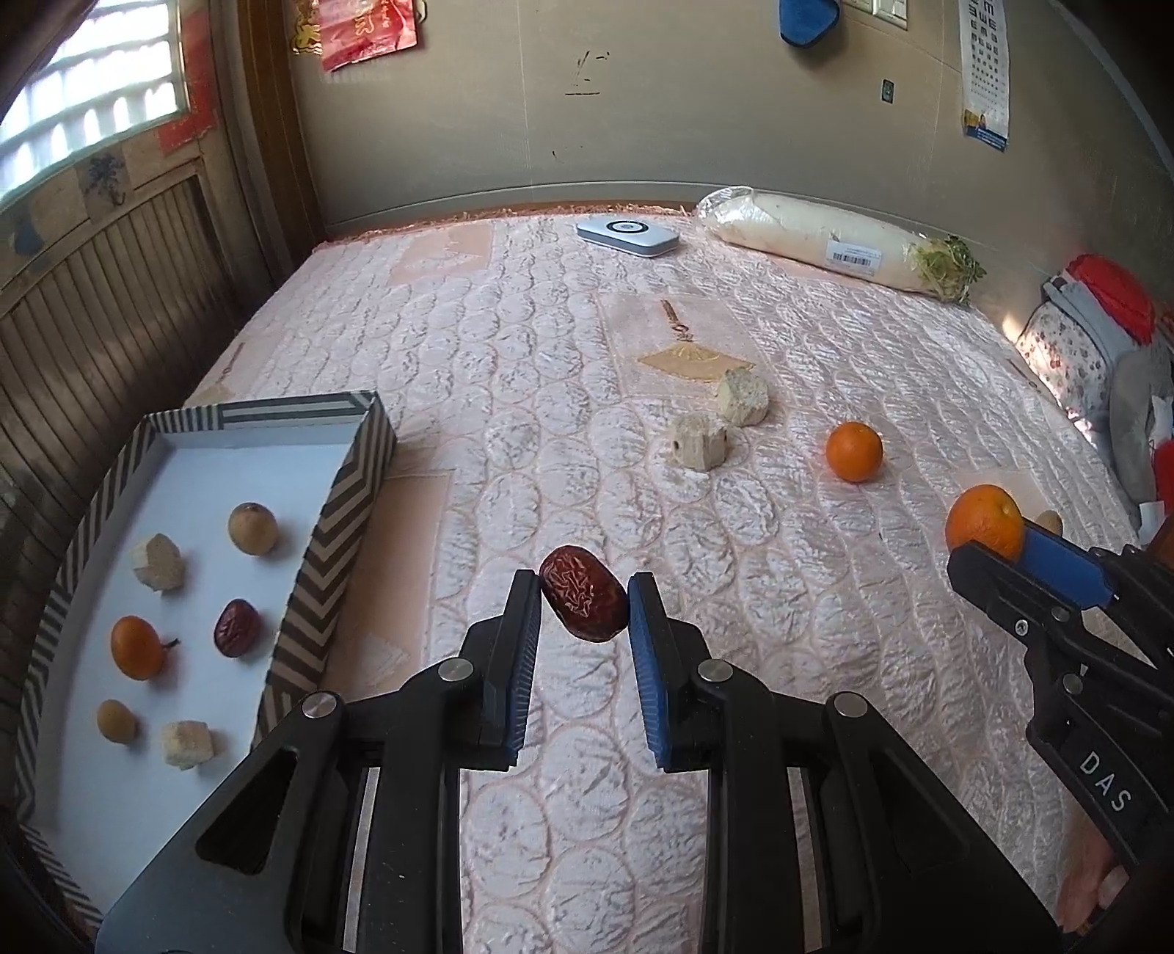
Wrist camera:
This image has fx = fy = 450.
Q: Along its longest axis, how long is the wrinkled red date located at <580, 588> in inches?
A: Looks like 1.1 inches.
Q: how wide would u say the wrinkled red date located at <580, 588> is
Measure in inches.
A: I'd say 0.7 inches.
Q: Looking at this photo, what's the depth of the striped tray in inches?
A: Somewhere near 6.3 inches.
Q: Q: distance between the orange located at <853, 448> and the striped tray located at <328, 561> in inches?
A: Estimated: 9.7 inches.
